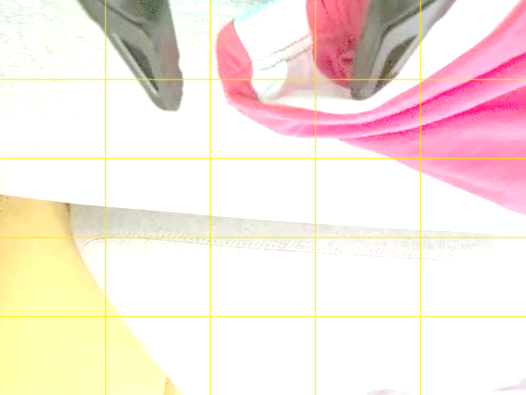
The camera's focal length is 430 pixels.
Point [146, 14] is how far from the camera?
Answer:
Roughly 3.0in from the viewpoint.
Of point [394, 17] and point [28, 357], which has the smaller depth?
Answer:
That's point [394, 17].
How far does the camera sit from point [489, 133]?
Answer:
Close to 5.4in.
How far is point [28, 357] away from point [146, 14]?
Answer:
Roughly 23.2in.
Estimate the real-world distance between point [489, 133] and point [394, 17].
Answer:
Straight line: 3.2in.
